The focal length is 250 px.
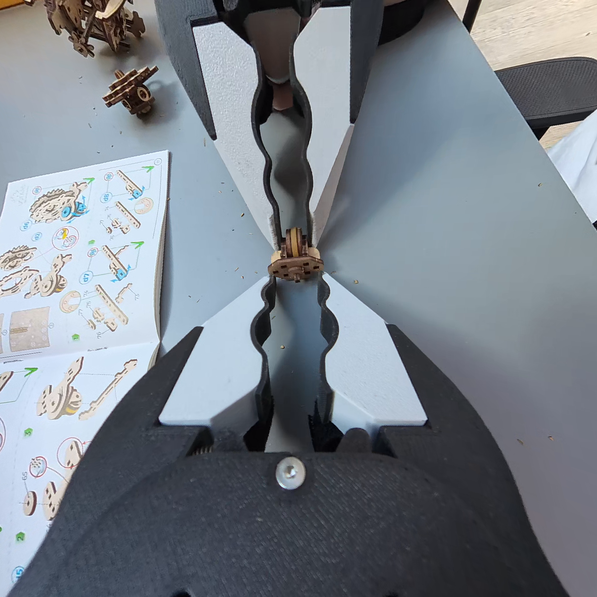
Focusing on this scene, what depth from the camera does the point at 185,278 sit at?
16.7 centimetres

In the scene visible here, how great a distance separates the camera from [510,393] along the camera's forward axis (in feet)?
0.414

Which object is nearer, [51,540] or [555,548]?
[51,540]

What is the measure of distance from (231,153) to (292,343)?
104 mm

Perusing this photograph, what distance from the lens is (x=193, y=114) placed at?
0.690 ft

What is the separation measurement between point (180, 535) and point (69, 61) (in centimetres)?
40.8

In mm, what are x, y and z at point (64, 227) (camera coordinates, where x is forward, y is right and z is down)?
(189, -177, -53)

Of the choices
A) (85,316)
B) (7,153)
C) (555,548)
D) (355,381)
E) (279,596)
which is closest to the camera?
(279,596)

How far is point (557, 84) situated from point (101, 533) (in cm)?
54.6

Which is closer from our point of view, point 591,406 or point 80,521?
point 80,521

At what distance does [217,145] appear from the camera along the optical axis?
12.3cm

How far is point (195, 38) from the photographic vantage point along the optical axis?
0.348 ft

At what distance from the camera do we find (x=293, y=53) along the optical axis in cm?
10.8

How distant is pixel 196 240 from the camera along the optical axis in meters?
0.175

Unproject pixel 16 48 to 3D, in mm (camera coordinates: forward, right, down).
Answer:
(271, -305, -271)

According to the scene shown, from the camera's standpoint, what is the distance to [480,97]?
7.09 inches

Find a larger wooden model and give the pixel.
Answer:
(90,22)

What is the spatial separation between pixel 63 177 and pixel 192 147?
0.363ft
